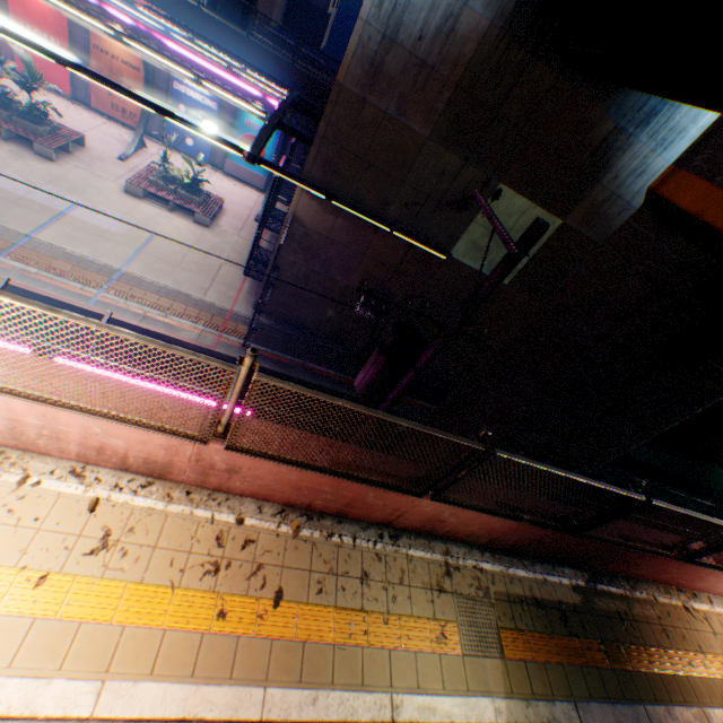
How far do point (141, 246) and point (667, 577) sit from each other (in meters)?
19.6

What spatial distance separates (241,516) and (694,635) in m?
8.40

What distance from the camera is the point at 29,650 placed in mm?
2941

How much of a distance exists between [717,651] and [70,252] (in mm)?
20932

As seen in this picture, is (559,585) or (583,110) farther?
(583,110)

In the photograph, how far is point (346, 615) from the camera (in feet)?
13.7

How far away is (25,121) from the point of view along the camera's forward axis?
52.5 feet

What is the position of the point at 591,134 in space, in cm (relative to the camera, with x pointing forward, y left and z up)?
(1151, -732, 721)

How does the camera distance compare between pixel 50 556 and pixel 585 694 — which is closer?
pixel 50 556

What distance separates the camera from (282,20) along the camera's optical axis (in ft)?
127

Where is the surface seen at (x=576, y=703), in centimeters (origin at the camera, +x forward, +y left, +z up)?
(473, -282, -447)

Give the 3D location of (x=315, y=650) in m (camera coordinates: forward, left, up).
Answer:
(3.82, 0.48, -3.05)

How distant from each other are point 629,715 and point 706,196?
22.3 ft

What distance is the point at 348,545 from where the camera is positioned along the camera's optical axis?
473cm

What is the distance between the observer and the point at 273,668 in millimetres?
3566

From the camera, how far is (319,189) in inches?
435

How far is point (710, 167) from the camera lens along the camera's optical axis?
4.17 metres

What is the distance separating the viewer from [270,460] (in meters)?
3.79

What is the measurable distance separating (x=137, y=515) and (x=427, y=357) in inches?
169

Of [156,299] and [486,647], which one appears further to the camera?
[156,299]

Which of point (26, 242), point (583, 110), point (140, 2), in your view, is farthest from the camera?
point (140, 2)

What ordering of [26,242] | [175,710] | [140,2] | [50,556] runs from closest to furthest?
[175,710], [50,556], [26,242], [140,2]

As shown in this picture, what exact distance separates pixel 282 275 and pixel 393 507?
12.1 m
